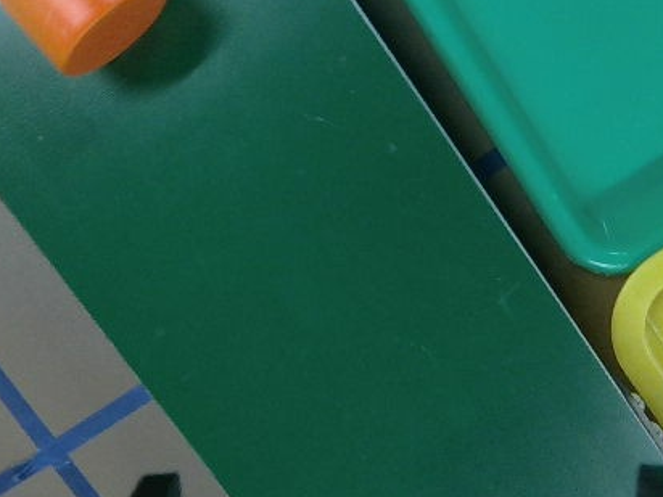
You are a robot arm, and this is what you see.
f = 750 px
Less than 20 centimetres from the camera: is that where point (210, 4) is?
no
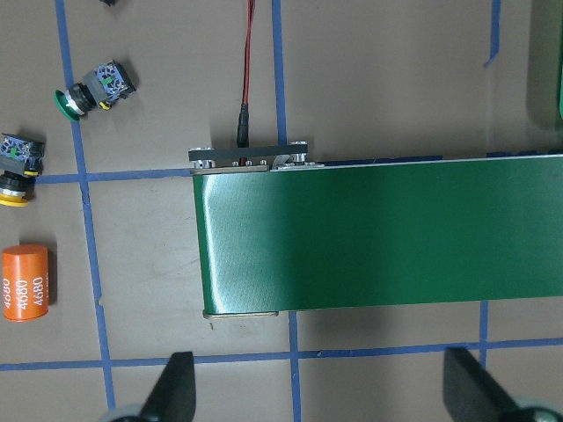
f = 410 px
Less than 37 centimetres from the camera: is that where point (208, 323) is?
no
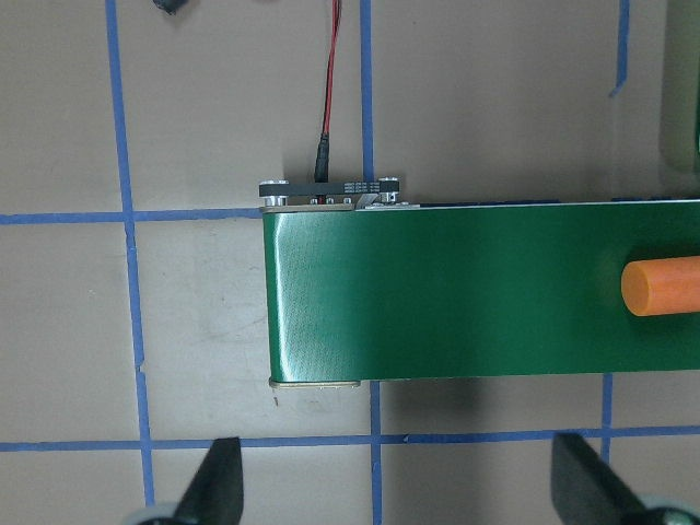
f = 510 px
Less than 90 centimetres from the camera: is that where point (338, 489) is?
yes
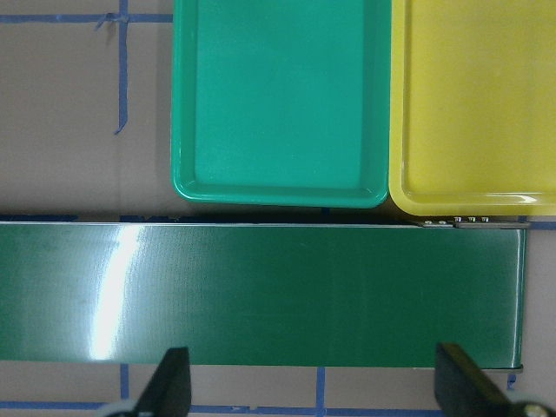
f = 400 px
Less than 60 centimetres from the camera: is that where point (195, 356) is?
yes
